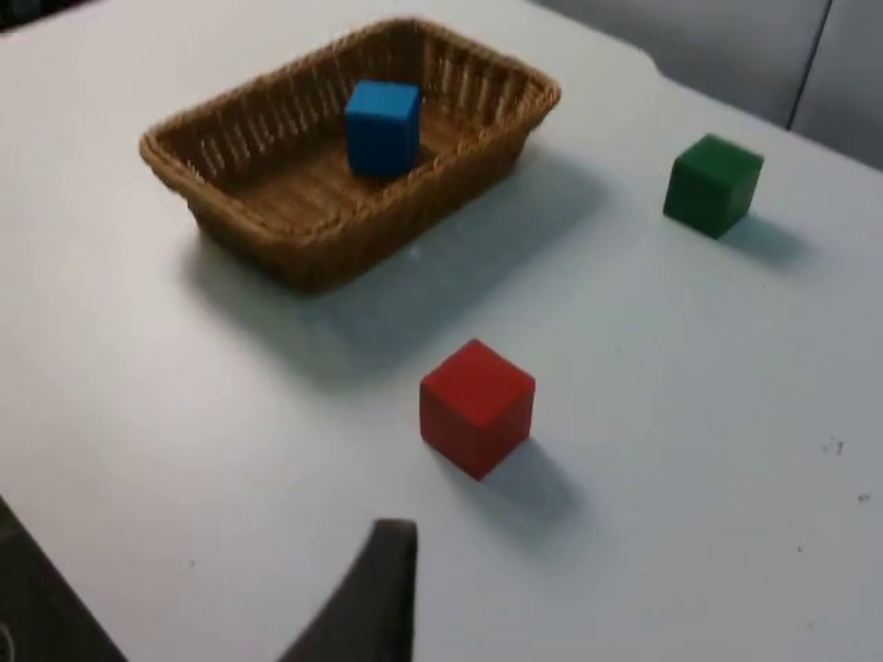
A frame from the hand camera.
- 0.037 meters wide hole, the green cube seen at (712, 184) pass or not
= no
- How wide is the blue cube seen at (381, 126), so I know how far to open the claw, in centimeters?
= 5.8
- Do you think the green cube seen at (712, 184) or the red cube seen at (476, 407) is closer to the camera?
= red cube
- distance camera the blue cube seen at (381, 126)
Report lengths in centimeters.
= 65.6
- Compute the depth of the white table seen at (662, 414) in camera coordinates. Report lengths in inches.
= 21.1
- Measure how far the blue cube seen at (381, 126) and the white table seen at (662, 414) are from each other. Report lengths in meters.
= 0.310
